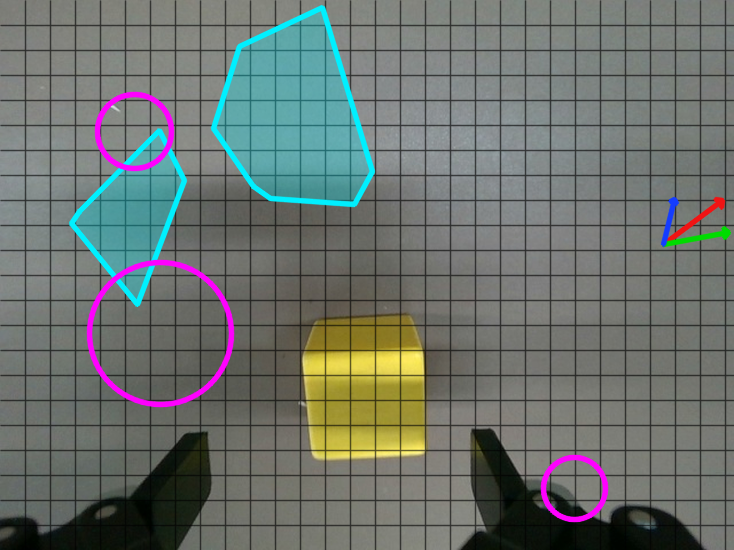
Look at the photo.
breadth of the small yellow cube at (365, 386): 5.0 cm
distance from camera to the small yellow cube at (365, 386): 18.3 cm
